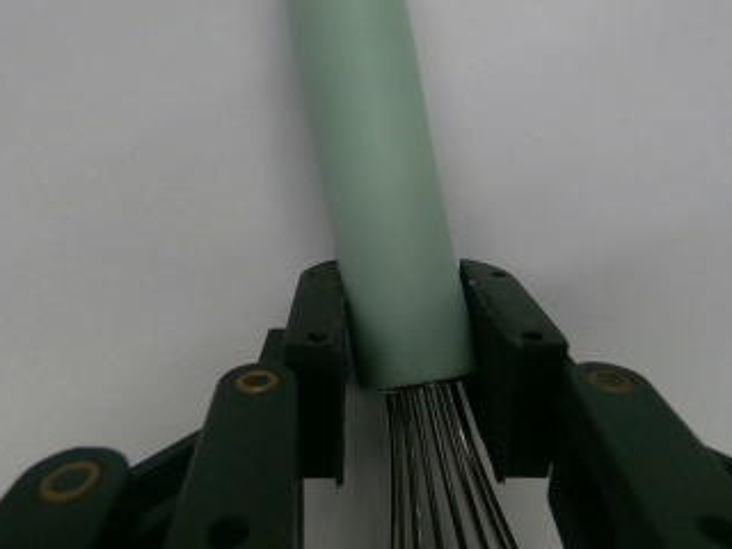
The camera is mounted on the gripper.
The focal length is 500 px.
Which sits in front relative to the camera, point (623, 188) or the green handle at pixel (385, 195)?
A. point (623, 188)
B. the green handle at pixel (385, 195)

B.

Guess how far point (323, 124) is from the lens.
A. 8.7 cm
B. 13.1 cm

A.

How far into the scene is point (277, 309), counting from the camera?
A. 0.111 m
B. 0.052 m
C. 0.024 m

A.

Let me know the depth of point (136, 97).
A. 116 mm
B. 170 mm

A.

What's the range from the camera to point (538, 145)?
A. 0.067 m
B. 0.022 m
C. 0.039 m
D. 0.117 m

D.

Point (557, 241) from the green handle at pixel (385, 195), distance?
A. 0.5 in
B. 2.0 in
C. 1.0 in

B.

